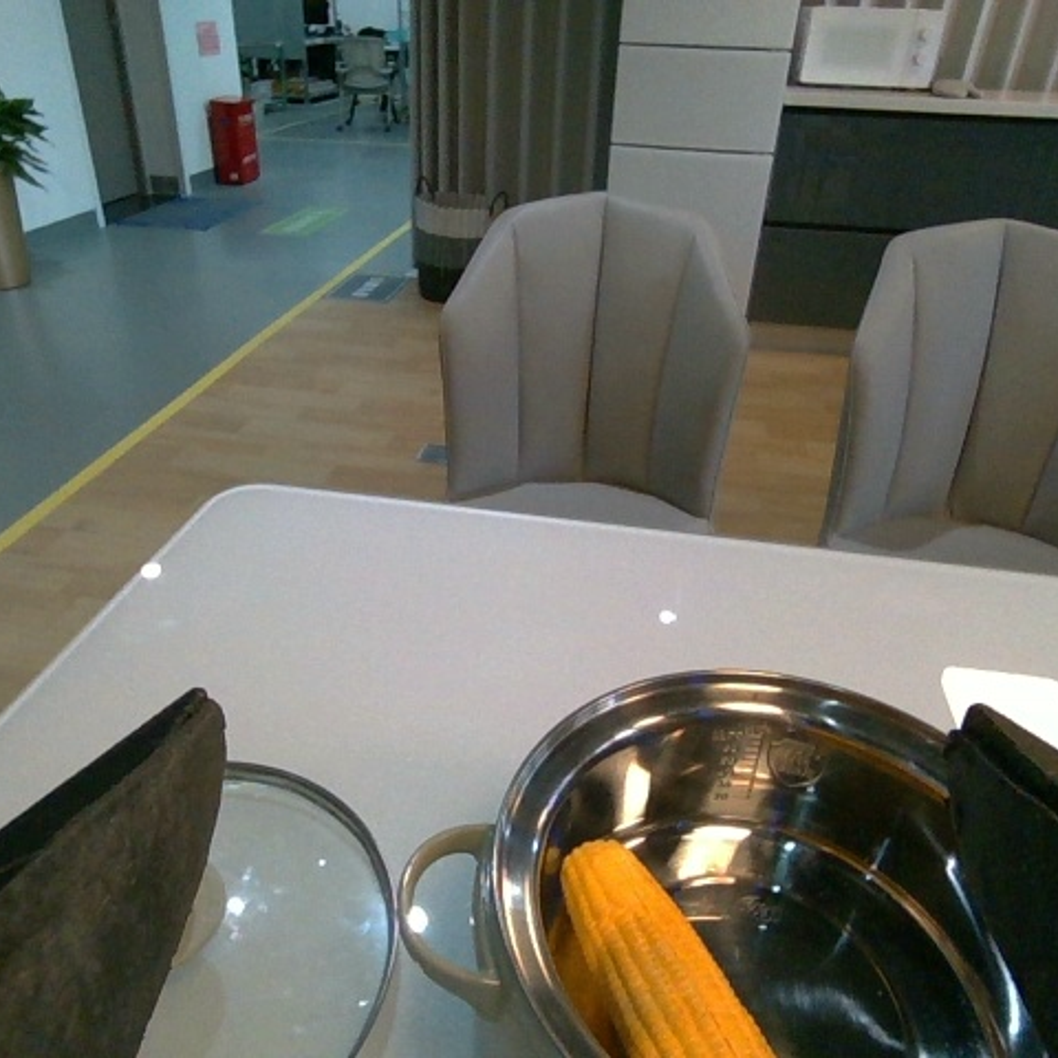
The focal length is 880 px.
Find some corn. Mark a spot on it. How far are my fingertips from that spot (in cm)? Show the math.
Where the fingertips would meet: at (577, 727), depth ~ 10.2 cm
Corn: at (671, 1001), depth ~ 30.1 cm
Forward = object depth - fingertip depth = 30.1 - 10.2 = 19.9 cm
Right of the fingertips ~ 5.0 cm
Down from the fingertips ~ 13.7 cm
Total distance = sqrt(forward**2 + right**2 + down**2) = sqrt(19.9**2 + 5.0**2 + 13.7**2) = 24.7 cm
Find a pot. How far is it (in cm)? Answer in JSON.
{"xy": [783, 799], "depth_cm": 42.9}
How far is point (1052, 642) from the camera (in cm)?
70.7
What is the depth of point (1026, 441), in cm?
134.8
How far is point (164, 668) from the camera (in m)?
0.655
